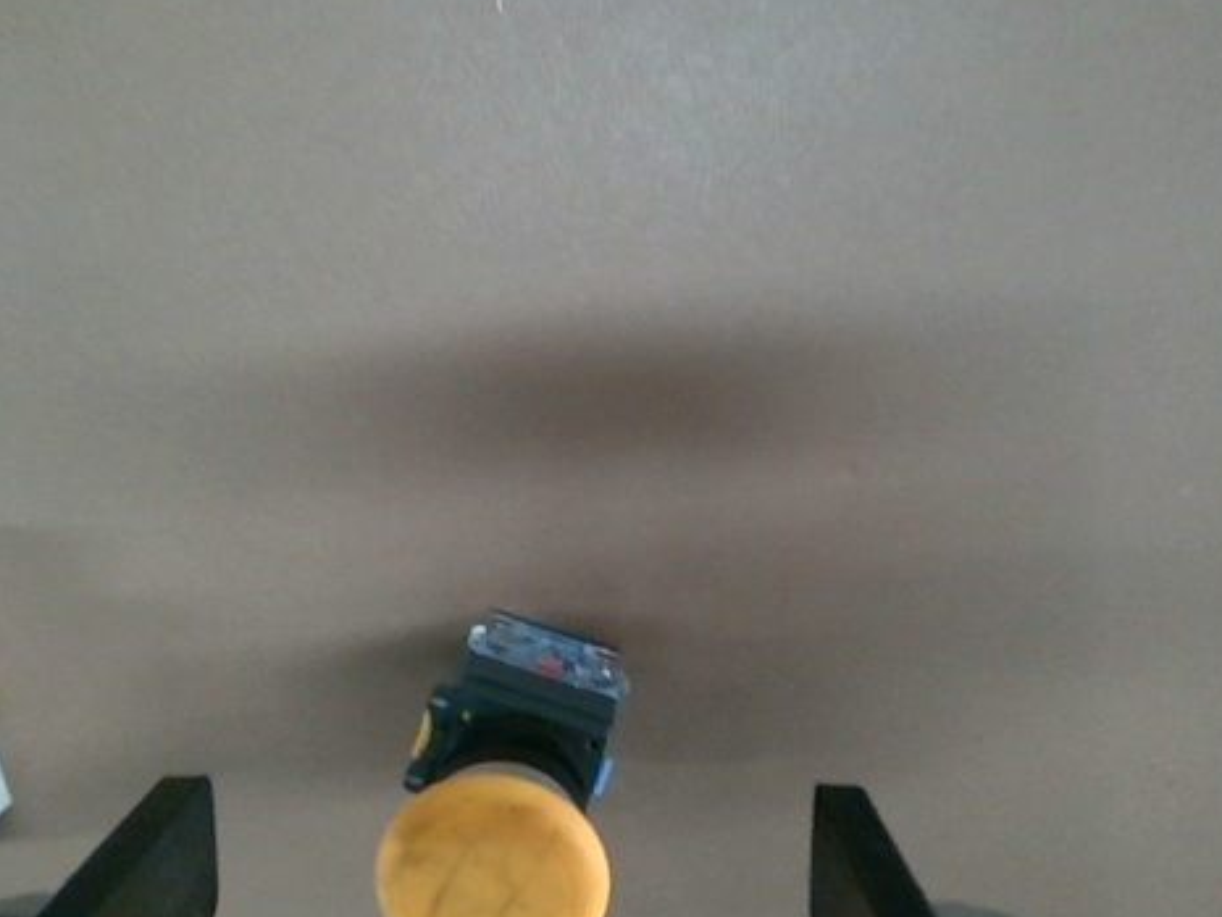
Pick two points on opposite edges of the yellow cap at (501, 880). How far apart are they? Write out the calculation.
Actual size: about 3.8 cm
Endpoints: (377, 880), (608, 880)
Size in the image = 608 - 377 = 231 px
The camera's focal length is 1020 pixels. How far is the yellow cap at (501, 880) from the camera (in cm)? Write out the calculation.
Depth = focal length * actual size / size in the image = 1020 * 3.8 / 231 = 16.8 cm
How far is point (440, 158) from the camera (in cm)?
21.9
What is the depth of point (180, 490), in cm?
23.7
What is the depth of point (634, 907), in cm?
25.3
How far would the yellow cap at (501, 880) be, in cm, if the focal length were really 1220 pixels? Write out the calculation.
Depth = focal length * actual size / size in the image = 1220 * 3.8 / 231 = 20.1 cm
